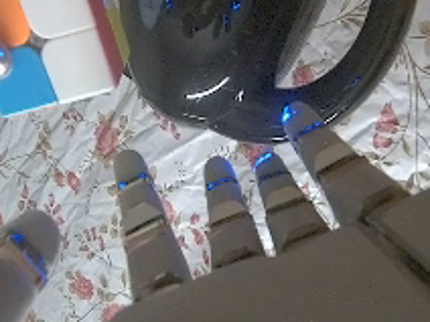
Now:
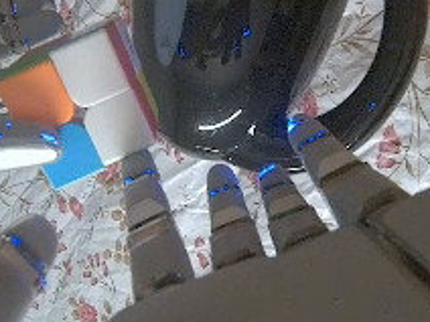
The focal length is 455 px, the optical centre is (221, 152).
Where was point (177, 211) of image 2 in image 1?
[173, 189]
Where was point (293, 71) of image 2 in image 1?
[281, 39]
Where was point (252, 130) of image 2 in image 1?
[240, 97]
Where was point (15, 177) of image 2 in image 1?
[12, 149]
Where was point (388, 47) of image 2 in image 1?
[376, 17]
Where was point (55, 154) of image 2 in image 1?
moved
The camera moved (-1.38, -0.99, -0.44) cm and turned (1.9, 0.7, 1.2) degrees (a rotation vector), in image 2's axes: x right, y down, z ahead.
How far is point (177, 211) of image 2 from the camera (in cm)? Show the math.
Match in image 1: (173, 189)
Lens distortion: small, but non-square pixels can throw off triangulation
Estimated depth ≈ 74.6 cm
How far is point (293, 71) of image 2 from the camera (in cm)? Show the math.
Match in image 1: (281, 39)
Lens distortion: small, but non-square pixels can throw off triangulation
Estimated depth ≈ 30.7 cm
